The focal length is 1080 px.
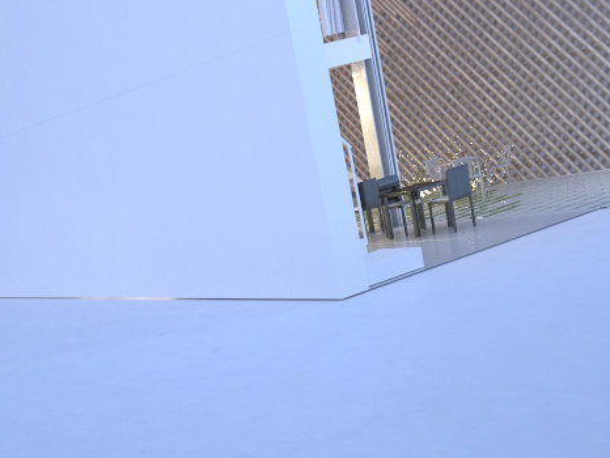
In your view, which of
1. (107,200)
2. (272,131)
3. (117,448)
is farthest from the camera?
(107,200)

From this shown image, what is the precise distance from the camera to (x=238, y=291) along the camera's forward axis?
23.1ft

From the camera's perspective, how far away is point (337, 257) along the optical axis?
6151mm

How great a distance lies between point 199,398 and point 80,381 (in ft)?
4.00

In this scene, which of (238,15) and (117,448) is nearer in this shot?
(117,448)

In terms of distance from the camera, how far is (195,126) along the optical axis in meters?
7.01

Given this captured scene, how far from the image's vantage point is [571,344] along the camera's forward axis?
4.11 m

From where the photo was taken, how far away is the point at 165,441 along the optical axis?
3.99 m

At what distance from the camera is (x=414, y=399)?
3.83 metres

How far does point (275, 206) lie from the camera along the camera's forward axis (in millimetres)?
6497

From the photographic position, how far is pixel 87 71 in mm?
8017

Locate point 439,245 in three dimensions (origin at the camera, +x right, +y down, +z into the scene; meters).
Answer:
(0.86, 0.13, 7.34)

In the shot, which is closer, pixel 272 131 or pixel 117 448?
pixel 117 448

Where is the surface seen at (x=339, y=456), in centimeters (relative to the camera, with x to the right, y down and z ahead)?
(12, 70, 336)

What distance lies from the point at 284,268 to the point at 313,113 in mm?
945

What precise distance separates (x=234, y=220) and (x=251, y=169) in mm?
412

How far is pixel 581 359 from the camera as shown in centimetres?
388

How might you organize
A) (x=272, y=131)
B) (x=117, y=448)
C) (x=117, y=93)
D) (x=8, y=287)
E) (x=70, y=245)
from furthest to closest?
1. (x=8, y=287)
2. (x=70, y=245)
3. (x=117, y=93)
4. (x=272, y=131)
5. (x=117, y=448)

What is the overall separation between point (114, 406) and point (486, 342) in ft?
5.39

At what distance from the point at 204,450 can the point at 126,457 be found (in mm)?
339

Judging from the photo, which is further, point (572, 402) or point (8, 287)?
point (8, 287)

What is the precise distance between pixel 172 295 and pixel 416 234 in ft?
5.79

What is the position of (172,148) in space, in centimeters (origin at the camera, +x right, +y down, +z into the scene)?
(-86, -49, 731)
